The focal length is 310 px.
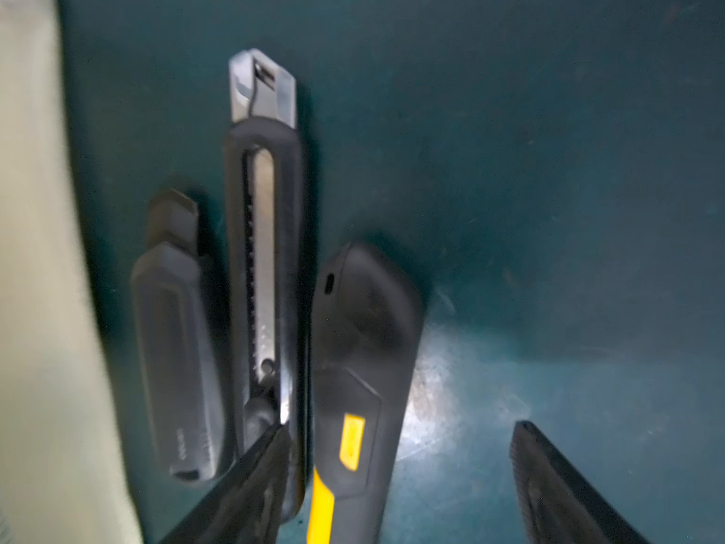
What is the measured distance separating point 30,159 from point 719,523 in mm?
287

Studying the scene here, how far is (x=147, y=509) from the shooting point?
166 mm

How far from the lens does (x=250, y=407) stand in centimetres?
11.9

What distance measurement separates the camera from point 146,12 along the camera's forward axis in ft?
0.369

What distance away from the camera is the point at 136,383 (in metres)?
0.150

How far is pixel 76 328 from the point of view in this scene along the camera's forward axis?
0.142 meters

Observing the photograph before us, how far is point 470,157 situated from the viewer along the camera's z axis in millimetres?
100

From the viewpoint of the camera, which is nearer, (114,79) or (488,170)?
(488,170)

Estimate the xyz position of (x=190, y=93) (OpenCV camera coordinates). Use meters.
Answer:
(-0.060, -0.059, 0.116)

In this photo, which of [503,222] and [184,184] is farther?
[184,184]

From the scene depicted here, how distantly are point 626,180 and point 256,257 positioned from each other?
0.403 ft

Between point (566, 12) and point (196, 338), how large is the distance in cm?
15.3

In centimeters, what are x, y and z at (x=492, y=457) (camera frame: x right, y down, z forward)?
(5.2, 6.9, 12.2)

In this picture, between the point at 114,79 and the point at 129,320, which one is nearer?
the point at 114,79

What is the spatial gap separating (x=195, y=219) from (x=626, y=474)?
18.3 cm

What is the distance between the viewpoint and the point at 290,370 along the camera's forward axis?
116 millimetres

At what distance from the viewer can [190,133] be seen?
119mm

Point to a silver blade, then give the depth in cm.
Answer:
[263,262], 11.1 cm
